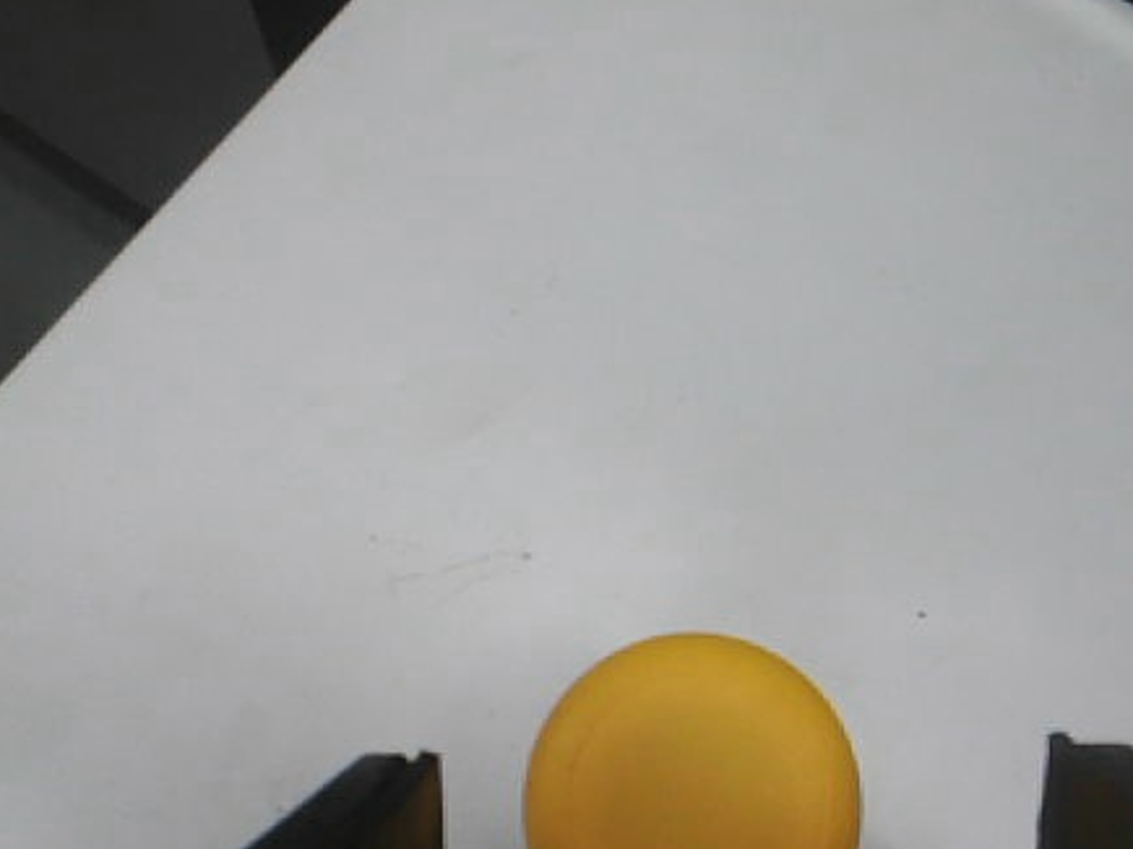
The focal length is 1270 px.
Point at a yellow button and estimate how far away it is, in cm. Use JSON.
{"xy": [691, 803], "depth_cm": 14.3}
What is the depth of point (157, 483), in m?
0.218
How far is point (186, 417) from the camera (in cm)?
22.2
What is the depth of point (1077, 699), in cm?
23.0
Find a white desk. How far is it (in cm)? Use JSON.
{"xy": [767, 334], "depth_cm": 24.2}
